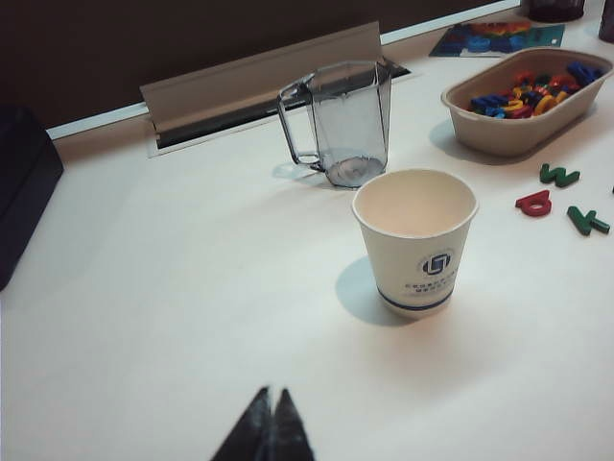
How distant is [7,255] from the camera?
41.4 centimetres

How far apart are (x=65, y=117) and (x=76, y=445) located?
51.8 centimetres

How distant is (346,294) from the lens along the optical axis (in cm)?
33.3

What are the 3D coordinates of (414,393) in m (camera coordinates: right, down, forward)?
(0.060, 0.098, 0.265)

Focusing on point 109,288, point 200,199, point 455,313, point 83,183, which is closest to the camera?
point 455,313

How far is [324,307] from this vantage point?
1.070ft

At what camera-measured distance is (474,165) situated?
0.436 metres

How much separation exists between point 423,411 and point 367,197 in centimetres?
13.7

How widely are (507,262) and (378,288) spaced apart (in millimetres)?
103

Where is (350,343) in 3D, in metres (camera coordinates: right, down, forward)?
(0.024, 0.077, 0.299)

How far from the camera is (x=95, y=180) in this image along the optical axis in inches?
21.20

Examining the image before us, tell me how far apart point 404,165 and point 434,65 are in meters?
0.272

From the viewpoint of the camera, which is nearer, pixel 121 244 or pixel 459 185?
pixel 459 185

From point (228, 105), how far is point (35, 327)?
1.353 feet

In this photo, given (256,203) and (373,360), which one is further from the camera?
(256,203)

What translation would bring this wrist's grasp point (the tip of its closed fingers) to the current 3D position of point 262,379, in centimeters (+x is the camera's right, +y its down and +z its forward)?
(-2.6, 6.0, 19.4)

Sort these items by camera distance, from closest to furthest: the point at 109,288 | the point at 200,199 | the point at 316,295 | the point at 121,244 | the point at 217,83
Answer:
the point at 316,295 < the point at 109,288 < the point at 121,244 < the point at 200,199 < the point at 217,83

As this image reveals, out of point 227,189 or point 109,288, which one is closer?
point 109,288

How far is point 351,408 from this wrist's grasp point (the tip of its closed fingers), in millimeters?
185

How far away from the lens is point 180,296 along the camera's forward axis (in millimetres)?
360

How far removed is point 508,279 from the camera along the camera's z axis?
1.048 feet

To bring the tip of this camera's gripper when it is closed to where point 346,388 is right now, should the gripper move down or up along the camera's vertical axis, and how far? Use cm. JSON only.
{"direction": "down", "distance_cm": 6.0}

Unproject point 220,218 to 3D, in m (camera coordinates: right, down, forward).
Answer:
(-0.095, -0.013, 0.435)

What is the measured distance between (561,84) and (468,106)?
0.105m

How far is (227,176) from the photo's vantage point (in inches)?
19.58

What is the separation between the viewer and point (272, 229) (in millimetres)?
410

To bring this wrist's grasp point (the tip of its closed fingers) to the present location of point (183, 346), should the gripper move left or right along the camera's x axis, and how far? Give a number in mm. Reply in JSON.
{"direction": "left", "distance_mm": 87}
